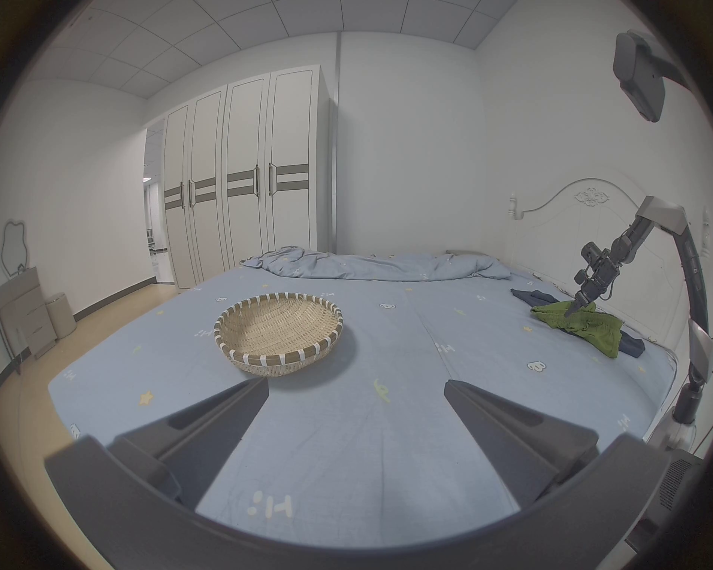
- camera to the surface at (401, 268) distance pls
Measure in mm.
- 943 mm
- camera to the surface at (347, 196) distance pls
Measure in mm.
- 1756 mm
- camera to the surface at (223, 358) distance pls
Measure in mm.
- 358 mm
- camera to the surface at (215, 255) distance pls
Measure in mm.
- 1441 mm
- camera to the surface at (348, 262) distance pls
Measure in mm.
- 998 mm
